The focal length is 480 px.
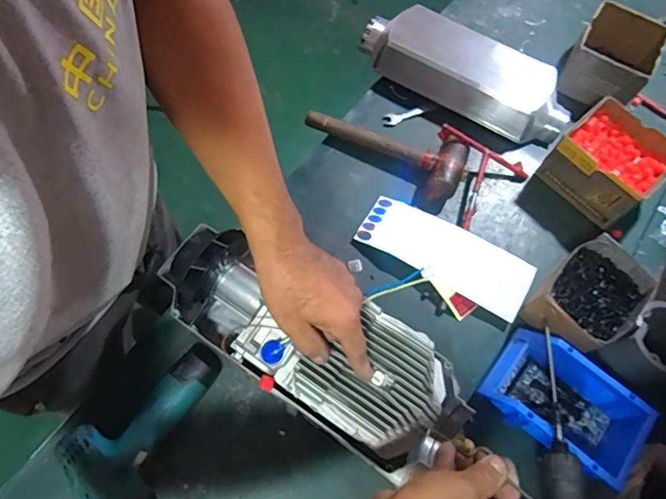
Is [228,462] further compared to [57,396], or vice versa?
[228,462]

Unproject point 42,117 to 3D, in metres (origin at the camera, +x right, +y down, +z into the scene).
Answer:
(-0.147, -0.067, 0.242)

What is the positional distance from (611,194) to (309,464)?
1.918 feet

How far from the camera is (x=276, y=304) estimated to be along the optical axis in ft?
1.411

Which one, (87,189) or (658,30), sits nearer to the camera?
(87,189)

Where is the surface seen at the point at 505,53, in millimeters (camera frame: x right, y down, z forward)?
(305, -347, 843)

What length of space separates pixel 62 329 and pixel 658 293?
0.724 meters

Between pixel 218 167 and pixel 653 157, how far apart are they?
2.297ft

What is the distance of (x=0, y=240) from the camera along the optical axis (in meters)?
0.234

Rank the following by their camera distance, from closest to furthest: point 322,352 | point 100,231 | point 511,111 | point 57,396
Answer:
point 100,231 → point 322,352 → point 57,396 → point 511,111

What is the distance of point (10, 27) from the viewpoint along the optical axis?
200 millimetres

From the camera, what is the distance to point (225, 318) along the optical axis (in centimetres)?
62.8

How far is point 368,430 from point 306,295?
0.160 metres

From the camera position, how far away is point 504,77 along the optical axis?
31.66 inches

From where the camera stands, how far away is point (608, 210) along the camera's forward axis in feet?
2.461

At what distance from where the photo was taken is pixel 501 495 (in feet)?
1.314

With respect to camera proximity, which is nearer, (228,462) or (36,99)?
(36,99)

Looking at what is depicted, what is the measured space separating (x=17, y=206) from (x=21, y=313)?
65 millimetres

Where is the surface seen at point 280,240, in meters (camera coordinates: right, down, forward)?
(-0.044, -0.008, 0.411)

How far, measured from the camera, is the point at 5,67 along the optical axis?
8.12 inches

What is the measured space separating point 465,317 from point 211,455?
0.397 m

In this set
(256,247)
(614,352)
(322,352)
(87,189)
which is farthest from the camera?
(614,352)

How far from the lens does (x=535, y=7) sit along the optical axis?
995mm
